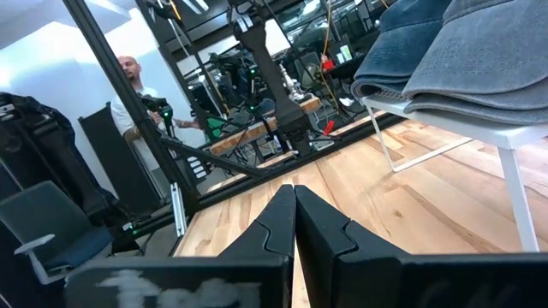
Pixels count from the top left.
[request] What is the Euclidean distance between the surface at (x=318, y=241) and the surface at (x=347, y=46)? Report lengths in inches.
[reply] It comes to 156.1 in.
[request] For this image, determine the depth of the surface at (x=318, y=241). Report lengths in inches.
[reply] Looks like 2.9 in.
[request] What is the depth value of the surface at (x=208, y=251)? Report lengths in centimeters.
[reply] 58.7 cm or so.
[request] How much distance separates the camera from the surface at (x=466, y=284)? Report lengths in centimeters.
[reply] 3.5 cm, roughly.
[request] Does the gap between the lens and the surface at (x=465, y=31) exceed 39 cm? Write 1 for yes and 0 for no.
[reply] 0
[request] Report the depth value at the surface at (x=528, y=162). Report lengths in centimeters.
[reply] Close to 40.5 cm.
